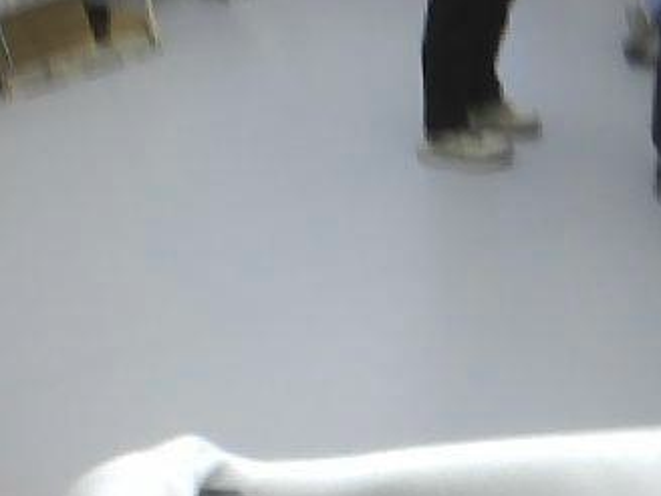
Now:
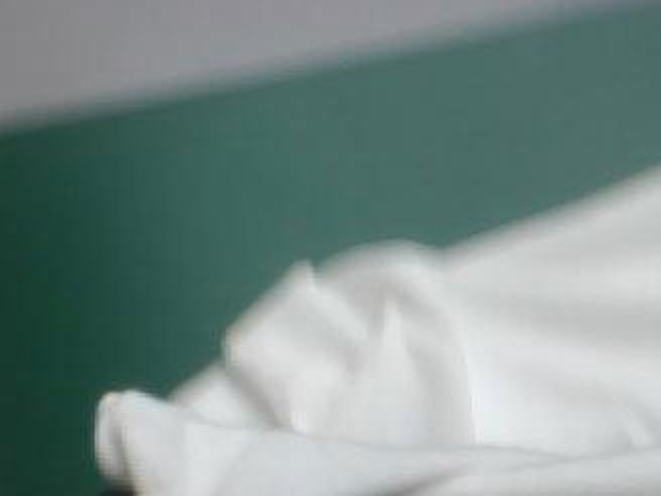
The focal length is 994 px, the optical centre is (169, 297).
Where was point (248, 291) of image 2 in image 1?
out of view
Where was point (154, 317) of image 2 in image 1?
out of view
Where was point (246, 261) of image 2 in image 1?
out of view
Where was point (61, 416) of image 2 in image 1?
out of view
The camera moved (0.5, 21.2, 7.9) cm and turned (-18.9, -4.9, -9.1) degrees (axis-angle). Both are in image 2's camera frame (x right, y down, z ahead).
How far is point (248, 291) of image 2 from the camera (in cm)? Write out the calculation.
Match in image 1: out of view, so can't triangulate
Depth by eye ≈ 47.6 cm
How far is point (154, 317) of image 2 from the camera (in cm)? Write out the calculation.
Match in image 1: out of view, so can't triangulate
Depth by eye ≈ 47.3 cm
